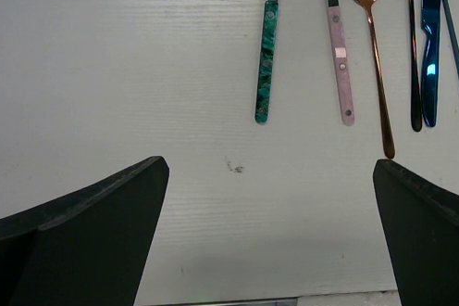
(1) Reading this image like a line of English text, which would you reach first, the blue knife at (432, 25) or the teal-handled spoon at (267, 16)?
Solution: the teal-handled spoon
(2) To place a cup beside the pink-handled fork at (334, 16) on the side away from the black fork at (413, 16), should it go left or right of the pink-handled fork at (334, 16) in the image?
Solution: left
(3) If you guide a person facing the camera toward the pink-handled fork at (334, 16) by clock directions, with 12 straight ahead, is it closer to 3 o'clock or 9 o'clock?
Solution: 9 o'clock
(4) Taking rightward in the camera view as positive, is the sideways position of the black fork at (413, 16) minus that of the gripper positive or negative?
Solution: positive
